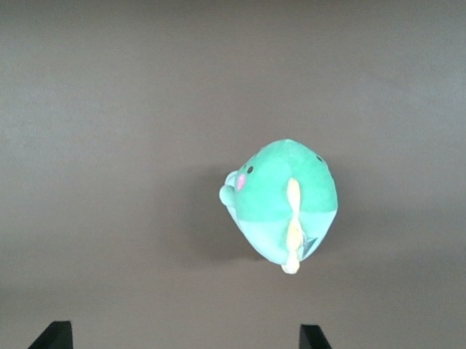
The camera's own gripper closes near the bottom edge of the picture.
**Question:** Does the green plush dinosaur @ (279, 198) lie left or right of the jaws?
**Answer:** right

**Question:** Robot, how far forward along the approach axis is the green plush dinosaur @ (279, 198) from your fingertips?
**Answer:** 8 inches

